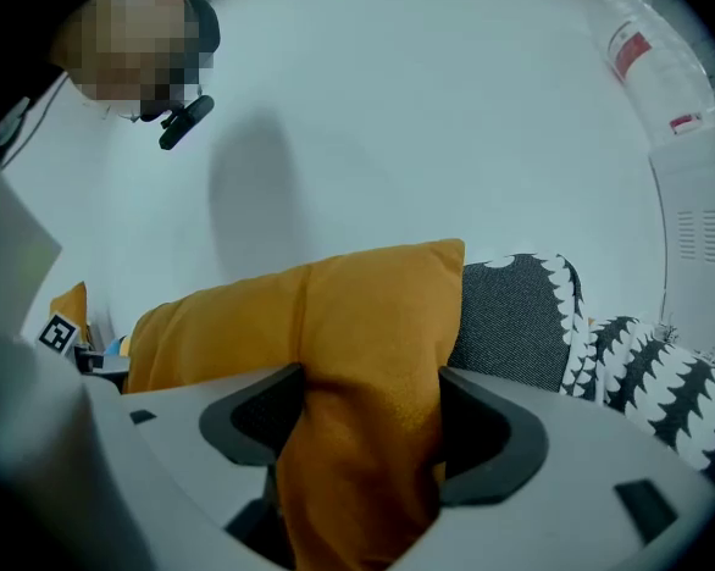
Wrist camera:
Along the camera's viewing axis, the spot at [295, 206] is 268 mm out.
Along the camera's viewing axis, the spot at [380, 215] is 255 mm out.
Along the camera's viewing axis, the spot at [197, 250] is 325 mm out.
